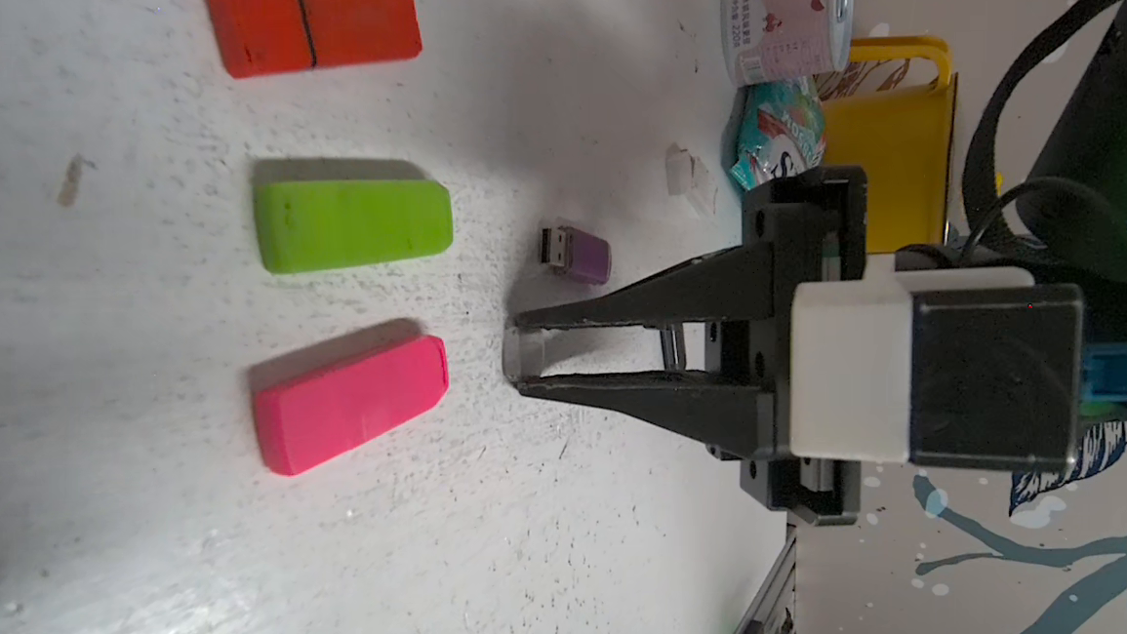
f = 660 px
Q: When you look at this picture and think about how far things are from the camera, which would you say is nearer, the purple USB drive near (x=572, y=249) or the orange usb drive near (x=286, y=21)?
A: That would be the orange usb drive.
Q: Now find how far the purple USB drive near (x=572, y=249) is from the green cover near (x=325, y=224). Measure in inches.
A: It comes to 4.6 inches.
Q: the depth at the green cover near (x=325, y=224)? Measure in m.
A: Its depth is about 0.143 meters.
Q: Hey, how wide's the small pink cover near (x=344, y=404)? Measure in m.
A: About 0.019 meters.
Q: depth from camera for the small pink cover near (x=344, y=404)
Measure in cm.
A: I'd estimate 15.1 centimeters.
